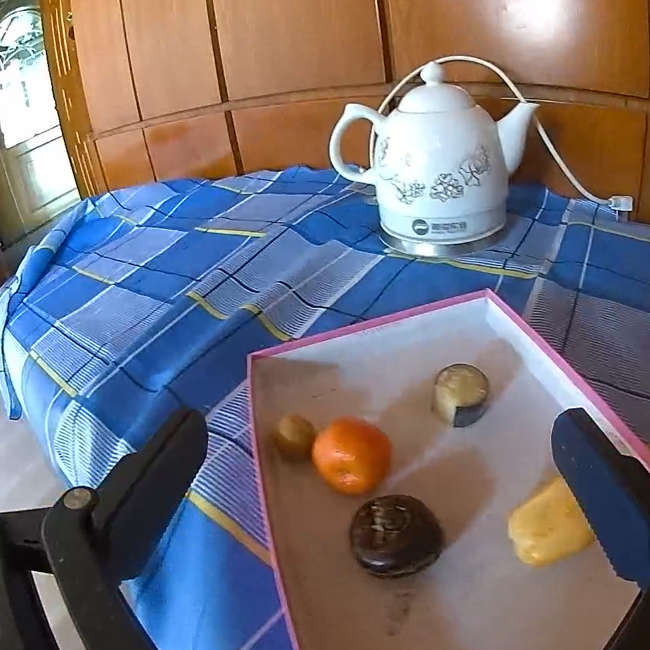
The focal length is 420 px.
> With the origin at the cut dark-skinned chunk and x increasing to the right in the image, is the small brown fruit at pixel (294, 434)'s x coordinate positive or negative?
negative
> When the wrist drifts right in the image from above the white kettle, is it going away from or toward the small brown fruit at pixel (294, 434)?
away from
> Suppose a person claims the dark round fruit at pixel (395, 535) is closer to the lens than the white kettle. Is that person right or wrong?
right
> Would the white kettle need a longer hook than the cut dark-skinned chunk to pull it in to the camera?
yes
